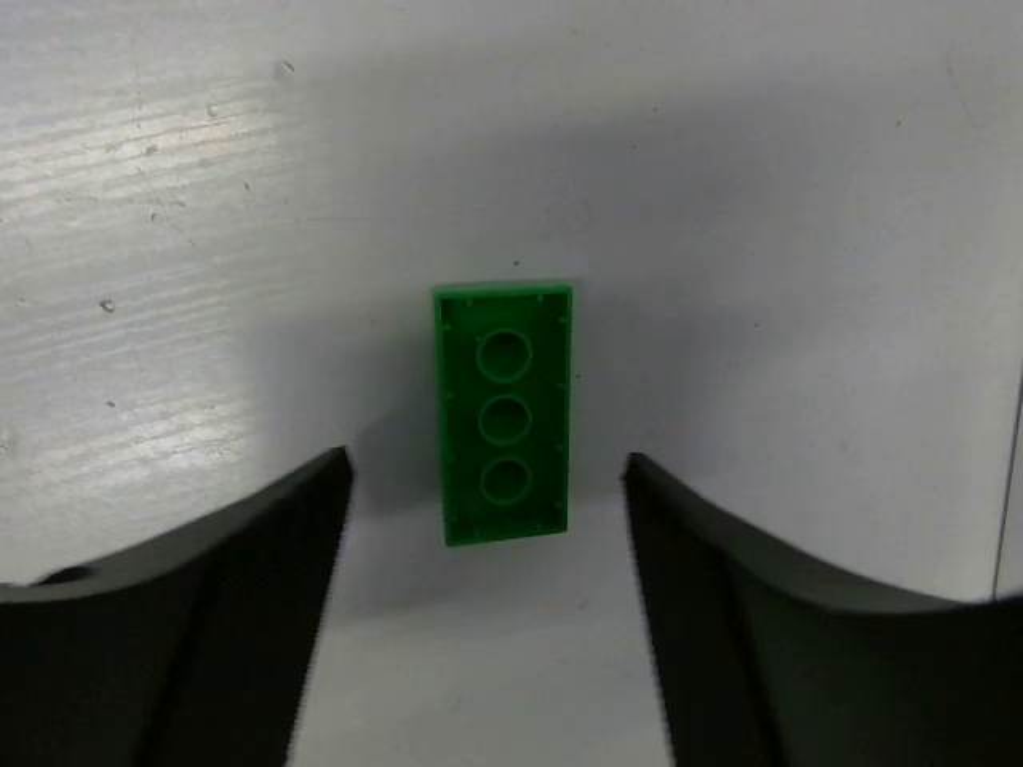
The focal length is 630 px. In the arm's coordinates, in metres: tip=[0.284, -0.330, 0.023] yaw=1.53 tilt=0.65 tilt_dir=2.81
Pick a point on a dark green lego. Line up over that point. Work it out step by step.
Dark green lego: at (502, 334)
Going straight down, the gripper lands at: (481, 455)
Error right in the image ≈ 0.004 m
Error up in the image ≈ 0.030 m
Image right, in the arm's axes = (cos(yaw), sin(yaw)) = (cos(1.53), sin(1.53)) = (0.041, 0.999)
Image up, in the arm's axes = (-sin(yaw), cos(yaw)) = (-0.999, 0.041)
Move = error right * image right + error up * image up = 0.004 * (0.041, 0.999) + 0.030 * (-0.999, 0.041) = (-0.030, 0.005) m
Goal = tip + move = (0.284, -0.330) + (-0.030, 0.005) = (0.254, -0.325) m
Distance to move = sqrt((-0.030)^2 + 0.005^2) = 0.030 m
Lined up to begin with (within 0.02 m)? 0.030 >= 0.02, so no
